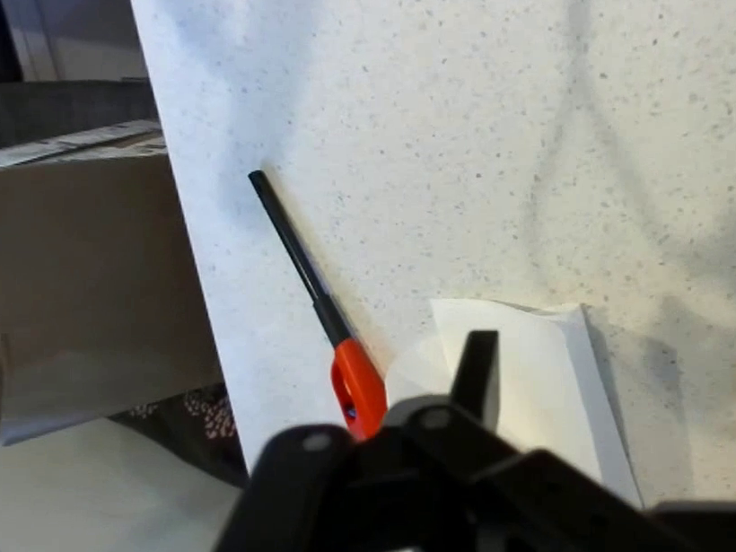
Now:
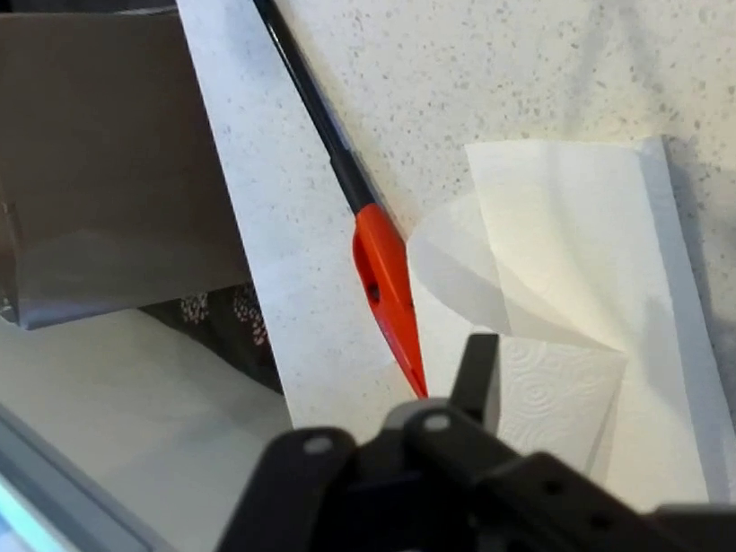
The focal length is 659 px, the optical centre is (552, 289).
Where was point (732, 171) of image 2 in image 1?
[632, 331]
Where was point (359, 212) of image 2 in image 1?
[338, 344]
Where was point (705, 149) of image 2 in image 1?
[613, 315]
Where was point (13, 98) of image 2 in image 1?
[9, 241]
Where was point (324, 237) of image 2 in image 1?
[301, 360]
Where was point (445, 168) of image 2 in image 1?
[412, 313]
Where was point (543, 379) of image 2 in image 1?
hidden
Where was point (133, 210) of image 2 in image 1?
[112, 330]
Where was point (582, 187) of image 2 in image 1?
[524, 341]
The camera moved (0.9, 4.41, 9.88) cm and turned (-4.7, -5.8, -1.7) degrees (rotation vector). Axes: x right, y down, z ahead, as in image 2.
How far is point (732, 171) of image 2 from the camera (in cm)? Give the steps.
Match in image 1: (632, 331)
Lens distortion: small
Without the rotation = (632, 331) rotated by (4.7, 5.8, 1.7) degrees = (700, 280)
Shift in y = 280 - 171 = 109 px
Pixels from centre = 280 - 289 = -9 px
Depth = (focal length × move down - pixels from centre × move ahead) / shift = (659 × 4.41 - (-9) × 9.88) / 109 = (2906.19 - (-88.92)) / 109 = 2995.11 / 109 = 27.5 cm
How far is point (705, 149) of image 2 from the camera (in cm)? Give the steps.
Match in image 1: (613, 315)
Lens distortion: small
Without the rotation = (613, 315) rotated by (4.7, 5.8, 1.7) degrees = (681, 264)
Shift in y = 264 - 149 = 115 px
Pixels from centre = 264 - 289 = -25 px
Depth = (focal length × move down - pixels from centre × move ahead) / shift = (659 × 4.41 - (-25) × 9.88) / 115 = (2906.19 - (-247)) / 115 = 3153.19 / 115 = 27.4 cm
